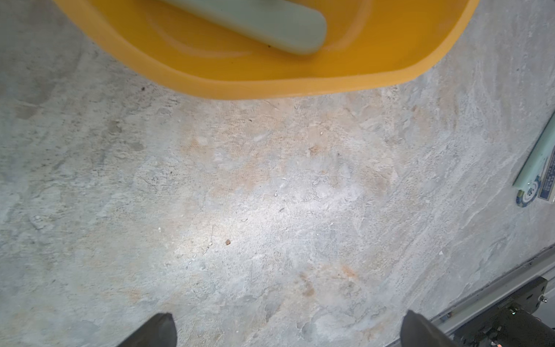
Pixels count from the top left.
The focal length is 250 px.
In this image, the depth of the surface at (60, 240) is roughly 14 centimeters.
Measured point to point, the surface at (64, 122) and the surface at (503, 222) are 44 centimeters apart.
In camera coordinates, the surface at (243, 194) has a depth of 17 centimeters.
Along the camera's viewing axis, the surface at (503, 222) is 30 centimeters out.
Looking at the surface at (453, 291) and the surface at (64, 122), the one further back is the surface at (453, 291).
Along the camera's viewing axis, the surface at (391, 34) is 13 centimeters out.
Relative to the camera, the surface at (200, 132) sits at a depth of 15 centimeters.
